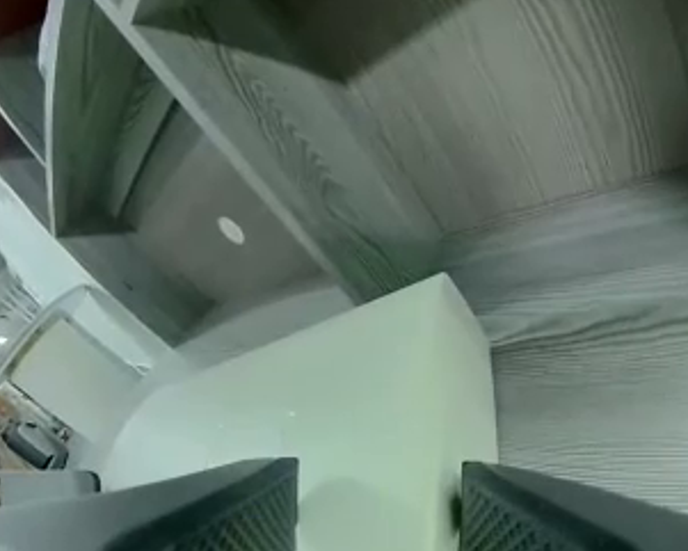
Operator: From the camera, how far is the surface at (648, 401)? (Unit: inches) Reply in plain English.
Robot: The surface at (648, 401) has a depth from the camera of 4.4 in.
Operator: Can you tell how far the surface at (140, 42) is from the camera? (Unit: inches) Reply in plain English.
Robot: Along the camera's viewing axis, the surface at (140, 42) is 6.4 in out.
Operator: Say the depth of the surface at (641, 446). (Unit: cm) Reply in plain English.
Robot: The camera sees the surface at (641, 446) at a depth of 10.3 cm.
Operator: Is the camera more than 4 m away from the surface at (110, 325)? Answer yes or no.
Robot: no
